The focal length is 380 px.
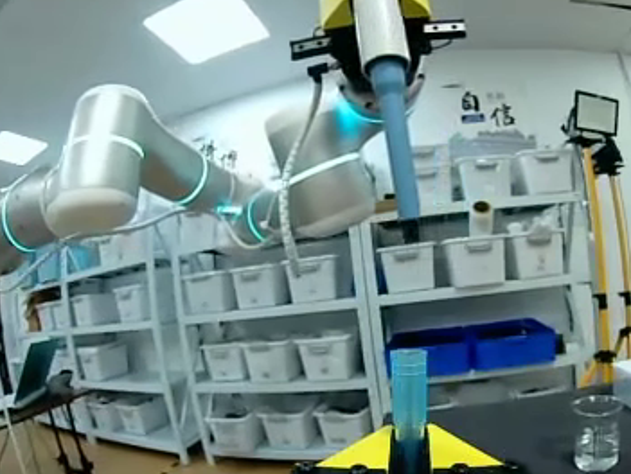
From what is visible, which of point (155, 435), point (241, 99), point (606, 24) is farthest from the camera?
point (241, 99)

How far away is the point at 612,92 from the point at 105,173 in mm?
2949

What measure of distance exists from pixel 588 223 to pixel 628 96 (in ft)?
4.674

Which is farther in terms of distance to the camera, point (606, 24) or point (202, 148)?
point (202, 148)

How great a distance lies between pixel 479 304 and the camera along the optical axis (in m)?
2.175

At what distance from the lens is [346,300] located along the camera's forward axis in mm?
1897

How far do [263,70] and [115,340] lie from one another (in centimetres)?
255.7

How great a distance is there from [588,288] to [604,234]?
39.1cm

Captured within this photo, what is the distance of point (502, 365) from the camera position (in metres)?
1.556

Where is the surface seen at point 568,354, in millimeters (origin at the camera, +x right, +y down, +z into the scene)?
(1245, 570, 1513)

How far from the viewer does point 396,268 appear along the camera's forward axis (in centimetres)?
185.4

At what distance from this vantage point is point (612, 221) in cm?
188.0

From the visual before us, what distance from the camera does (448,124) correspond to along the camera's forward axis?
7.684 ft

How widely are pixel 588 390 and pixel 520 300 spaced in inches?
67.83

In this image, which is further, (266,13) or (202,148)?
(202,148)

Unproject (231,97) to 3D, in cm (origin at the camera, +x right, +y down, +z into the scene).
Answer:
(-73.7, -114.0, 294.1)

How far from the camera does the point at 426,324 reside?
2268 mm

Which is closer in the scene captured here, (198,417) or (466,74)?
(198,417)

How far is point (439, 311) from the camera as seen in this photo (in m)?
2.252

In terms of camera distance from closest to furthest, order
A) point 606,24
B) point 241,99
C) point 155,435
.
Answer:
1. point 606,24
2. point 155,435
3. point 241,99

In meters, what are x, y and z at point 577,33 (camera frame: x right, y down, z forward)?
(1.666, -1.534, 1.905)

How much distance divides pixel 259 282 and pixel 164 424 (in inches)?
61.67

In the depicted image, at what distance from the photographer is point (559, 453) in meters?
0.358
